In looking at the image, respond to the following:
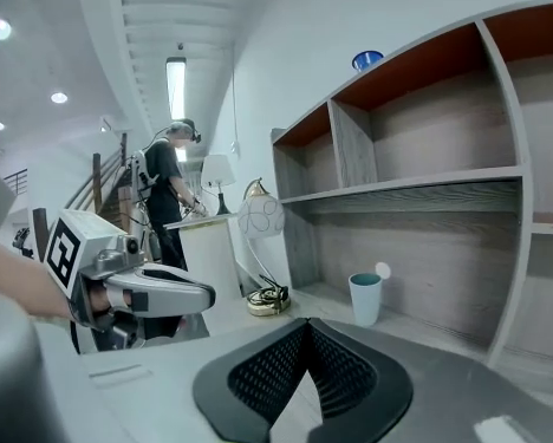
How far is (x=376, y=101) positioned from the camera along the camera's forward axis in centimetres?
33.1

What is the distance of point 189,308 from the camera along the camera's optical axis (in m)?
0.159

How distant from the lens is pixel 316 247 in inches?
26.82

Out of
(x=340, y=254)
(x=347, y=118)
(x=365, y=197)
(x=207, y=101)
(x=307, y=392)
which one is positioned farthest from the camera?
(x=207, y=101)

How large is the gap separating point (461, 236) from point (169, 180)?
1.663 meters

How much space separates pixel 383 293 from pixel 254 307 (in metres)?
0.395

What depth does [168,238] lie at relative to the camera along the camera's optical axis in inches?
54.72

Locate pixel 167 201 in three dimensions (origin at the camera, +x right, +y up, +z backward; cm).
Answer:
(-88.2, 16.8, -138.2)

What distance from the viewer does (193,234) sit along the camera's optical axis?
40.02 inches

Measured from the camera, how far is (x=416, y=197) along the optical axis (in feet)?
0.989

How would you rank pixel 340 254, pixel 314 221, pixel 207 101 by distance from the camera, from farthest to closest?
pixel 207 101 > pixel 314 221 > pixel 340 254

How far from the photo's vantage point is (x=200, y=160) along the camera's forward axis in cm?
406.6

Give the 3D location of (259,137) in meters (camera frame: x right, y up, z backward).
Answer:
(-0.118, 0.524, -1.090)

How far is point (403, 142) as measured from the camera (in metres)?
0.319

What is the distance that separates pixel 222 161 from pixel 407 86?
3.368 feet

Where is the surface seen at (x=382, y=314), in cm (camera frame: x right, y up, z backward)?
(28.0, -25.5, -39.0)

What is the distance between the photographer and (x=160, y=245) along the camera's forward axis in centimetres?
140.4

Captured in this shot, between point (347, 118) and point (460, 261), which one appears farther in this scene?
point (347, 118)

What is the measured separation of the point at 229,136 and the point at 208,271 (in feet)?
4.436

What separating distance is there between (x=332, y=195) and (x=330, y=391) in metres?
0.362

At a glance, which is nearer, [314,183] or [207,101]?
[314,183]

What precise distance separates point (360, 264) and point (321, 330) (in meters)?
0.469

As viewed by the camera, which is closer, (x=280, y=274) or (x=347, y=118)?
(x=347, y=118)
